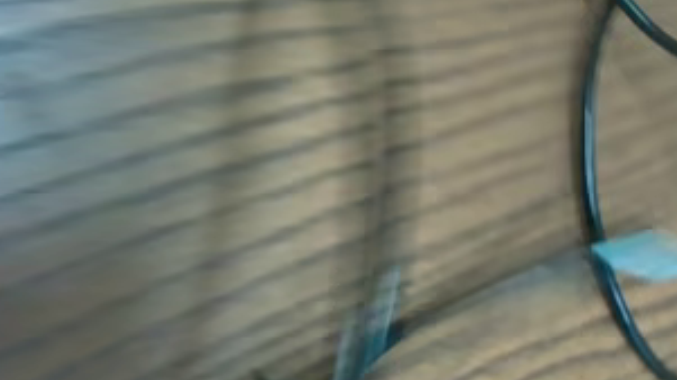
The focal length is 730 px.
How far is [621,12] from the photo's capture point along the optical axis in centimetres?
26.0

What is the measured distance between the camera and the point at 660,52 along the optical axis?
269 millimetres

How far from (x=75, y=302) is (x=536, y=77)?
0.15 meters

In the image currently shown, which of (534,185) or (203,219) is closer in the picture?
(203,219)

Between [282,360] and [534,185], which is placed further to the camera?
[534,185]

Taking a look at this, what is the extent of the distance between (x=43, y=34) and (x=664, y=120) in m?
0.21

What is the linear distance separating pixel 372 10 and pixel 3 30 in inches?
3.76

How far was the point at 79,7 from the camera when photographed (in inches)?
7.02

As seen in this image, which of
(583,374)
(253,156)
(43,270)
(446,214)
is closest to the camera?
(43,270)

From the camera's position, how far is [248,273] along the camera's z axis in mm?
193

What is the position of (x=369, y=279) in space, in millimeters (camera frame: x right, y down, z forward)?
(9, 25, 208)

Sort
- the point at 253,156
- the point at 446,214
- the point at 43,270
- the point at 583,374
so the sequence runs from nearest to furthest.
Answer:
the point at 43,270, the point at 253,156, the point at 446,214, the point at 583,374

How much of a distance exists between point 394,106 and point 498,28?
0.161ft

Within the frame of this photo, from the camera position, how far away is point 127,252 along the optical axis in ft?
0.59

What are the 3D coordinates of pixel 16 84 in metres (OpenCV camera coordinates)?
(-0.071, -0.024, 0.172)

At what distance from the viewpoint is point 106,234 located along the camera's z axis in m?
0.18

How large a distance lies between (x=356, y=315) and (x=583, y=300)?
3.45 inches

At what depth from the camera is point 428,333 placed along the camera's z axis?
216 mm

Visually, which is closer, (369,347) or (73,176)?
(73,176)

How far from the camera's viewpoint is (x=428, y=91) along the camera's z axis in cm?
22.0

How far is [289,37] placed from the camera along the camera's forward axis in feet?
0.66

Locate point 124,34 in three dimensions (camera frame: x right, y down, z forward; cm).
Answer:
(-5.1, -3.8, 18.2)

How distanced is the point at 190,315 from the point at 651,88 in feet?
0.61
